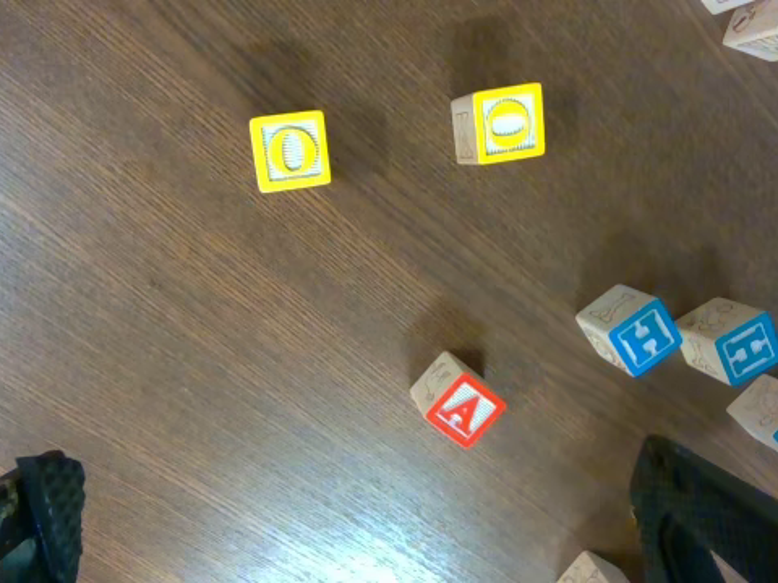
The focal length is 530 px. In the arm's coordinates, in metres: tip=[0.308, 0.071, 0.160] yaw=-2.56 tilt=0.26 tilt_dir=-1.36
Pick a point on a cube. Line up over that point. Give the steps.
Cube: at (287, 136)
Spot straight below the gripper: (306, 287)
Gap right in the picture: about -0.008 m
Gap up in the picture: about 0.070 m
Picture right, in the arm's axes = (cos(yaw), sin(yaw)) = (cos(-2.56), sin(-2.56)) = (-0.836, -0.549)
Picture up, in the arm's axes = (-sin(yaw), cos(yaw)) = (0.549, -0.836)
Move = gap right * picture right + gap up * picture up = -0.008 * (-0.836, -0.549) + 0.070 * (0.549, -0.836) = (0.045, -0.054) m
Goal = tip + move = (0.308, 0.071) + (0.045, -0.054) = (0.353, 0.017) m
Length of the move = sqrt(0.045^2 + (-0.054)^2) = 0.070 m
Lined up before moving (within 0.02 m)? 0.070 >= 0.02, so no
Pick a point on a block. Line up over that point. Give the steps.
Block: at (496, 114)
Spot straight below the gripper: (306, 287)
Gap right in the picture: about 0.079 m
Gap up in the picture: about 0.081 m
Picture right, in the arm's axes = (cos(yaw), sin(yaw)) = (cos(-2.56), sin(-2.56)) = (-0.836, -0.549)
Picture up, in the arm's axes = (-sin(yaw), cos(yaw)) = (0.549, -0.836)
Move = gap right * picture right + gap up * picture up = 0.079 * (-0.836, -0.549) + 0.081 * (0.549, -0.836) = (-0.022, -0.111) m
Goal = tip + move = (0.308, 0.071) + (-0.022, -0.111) = (0.286, -0.040) m
Length of the move = sqrt((-0.022)^2 + (-0.111)^2) = 0.113 m
Lined up before moving (within 0.02 m)? 0.113 >= 0.02, so no
